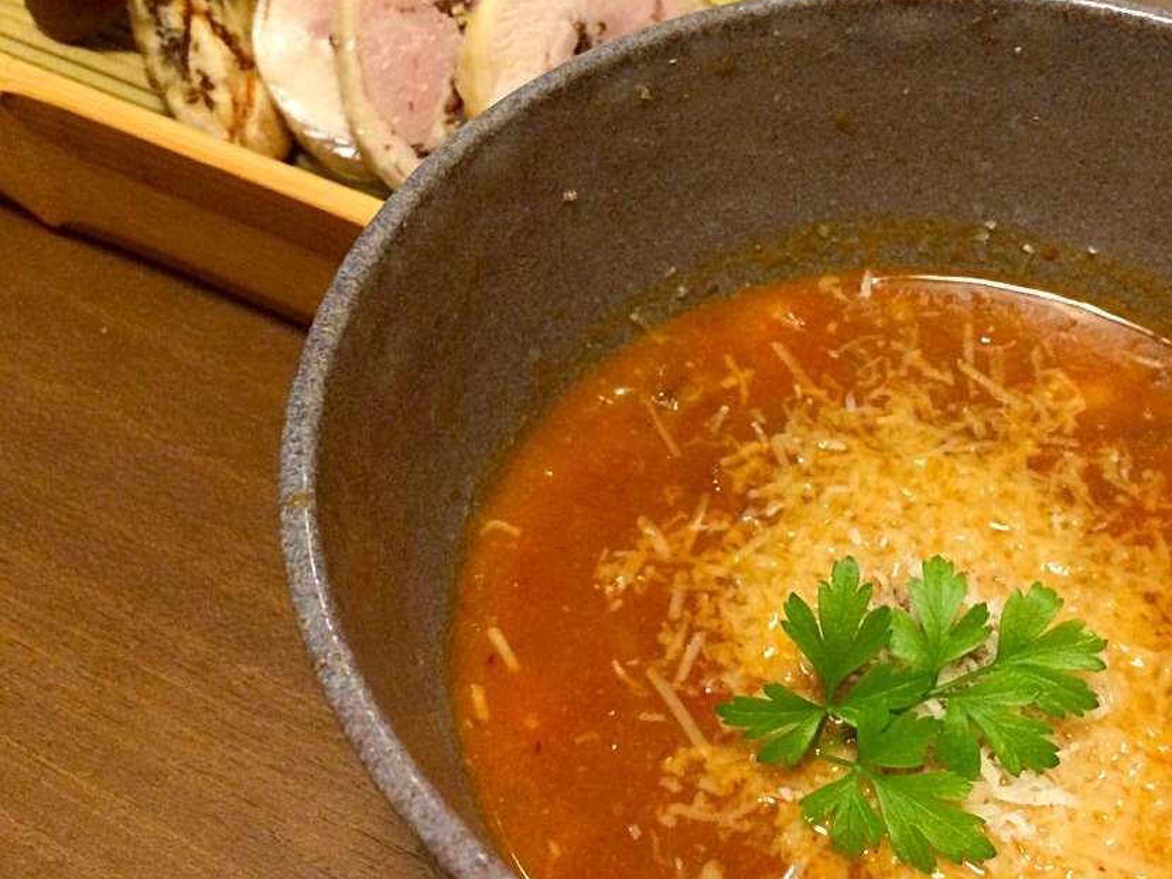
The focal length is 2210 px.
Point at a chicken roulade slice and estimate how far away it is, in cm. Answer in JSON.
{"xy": [417, 24], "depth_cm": 40.1}
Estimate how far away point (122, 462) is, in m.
0.375
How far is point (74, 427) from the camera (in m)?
0.381
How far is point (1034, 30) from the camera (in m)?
0.324
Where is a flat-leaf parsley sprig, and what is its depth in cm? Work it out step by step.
Position in the image: (895, 710)
Opposite edges: (759, 760), (1102, 639)
Apparent size = sqrt((1102 - 759)^2 + (760 - 639)^2) = 364 px
Actual size ≈ 4.7 cm
Depth = focal length * actual size / apparent size = 2210 * 4.7 / 364 = 28.5 cm
